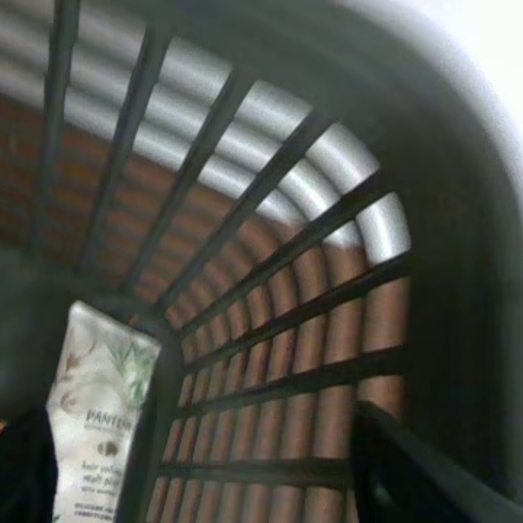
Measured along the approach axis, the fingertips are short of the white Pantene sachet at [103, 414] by 14.3 centimeters.
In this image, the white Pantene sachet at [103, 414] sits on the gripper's left.
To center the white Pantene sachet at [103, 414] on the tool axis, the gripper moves 6.1 centimeters to the left and 13.5 centimeters down.
